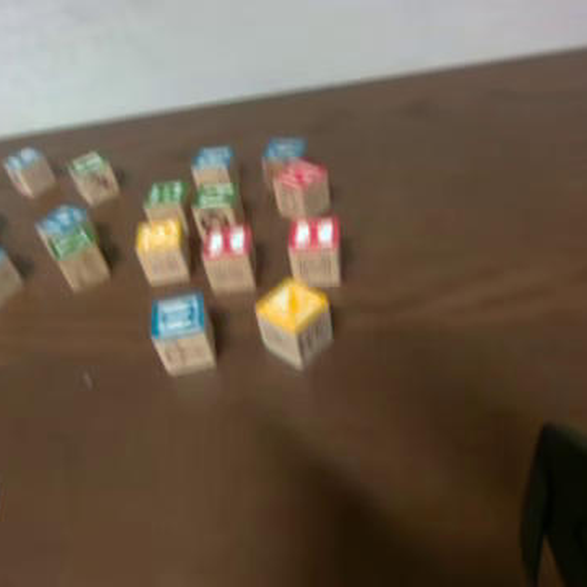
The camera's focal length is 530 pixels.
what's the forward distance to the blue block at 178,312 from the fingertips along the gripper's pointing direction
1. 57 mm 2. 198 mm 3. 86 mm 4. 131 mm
2
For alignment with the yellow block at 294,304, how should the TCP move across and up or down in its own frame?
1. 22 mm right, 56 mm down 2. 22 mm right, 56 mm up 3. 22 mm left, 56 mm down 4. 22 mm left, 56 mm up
1
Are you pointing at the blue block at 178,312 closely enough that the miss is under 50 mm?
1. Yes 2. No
2
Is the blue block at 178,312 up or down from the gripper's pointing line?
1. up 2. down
2
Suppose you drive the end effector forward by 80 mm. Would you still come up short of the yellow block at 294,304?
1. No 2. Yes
2
